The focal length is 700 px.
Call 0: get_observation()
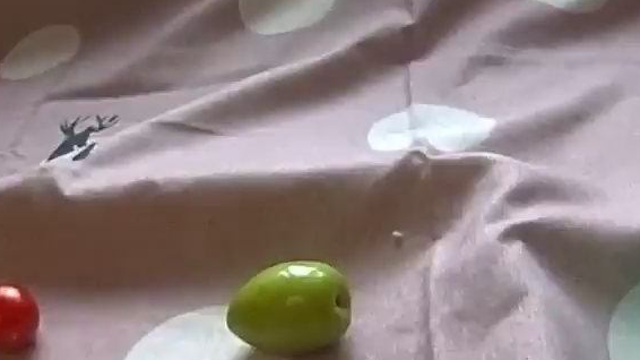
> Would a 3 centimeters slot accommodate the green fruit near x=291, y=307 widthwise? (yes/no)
no
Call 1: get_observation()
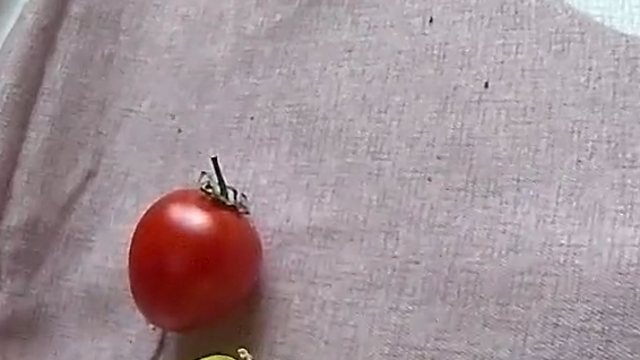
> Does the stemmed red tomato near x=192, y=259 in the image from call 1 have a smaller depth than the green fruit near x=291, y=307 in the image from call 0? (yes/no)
yes
